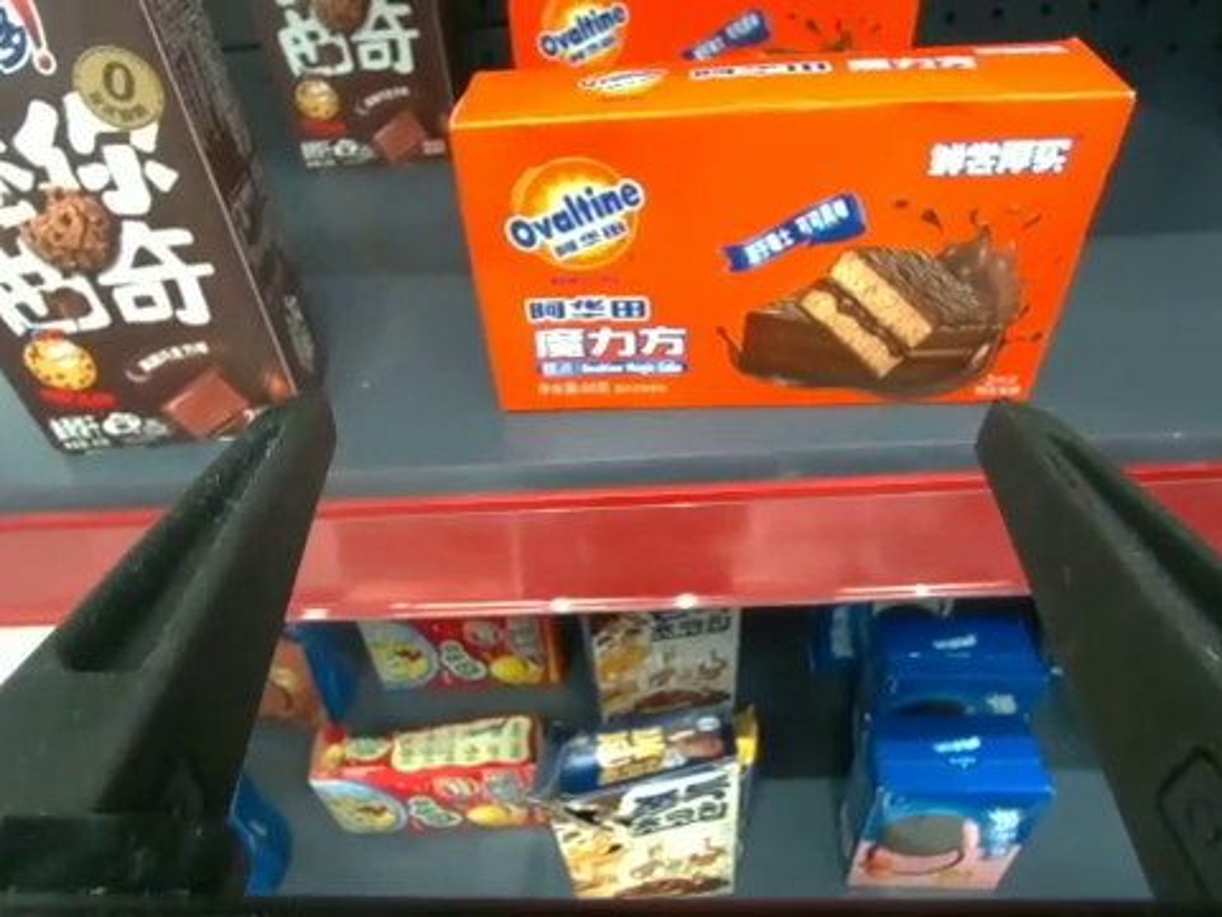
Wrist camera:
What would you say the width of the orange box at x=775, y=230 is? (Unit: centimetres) It's about 10 centimetres across.
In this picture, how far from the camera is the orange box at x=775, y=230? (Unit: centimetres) About 23 centimetres.
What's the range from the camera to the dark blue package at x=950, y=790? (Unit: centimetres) Close to 47 centimetres.
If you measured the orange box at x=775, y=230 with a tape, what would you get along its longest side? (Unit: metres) 0.17 metres end to end.
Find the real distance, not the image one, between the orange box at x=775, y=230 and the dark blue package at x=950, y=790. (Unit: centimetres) About 37 centimetres, straight-line.
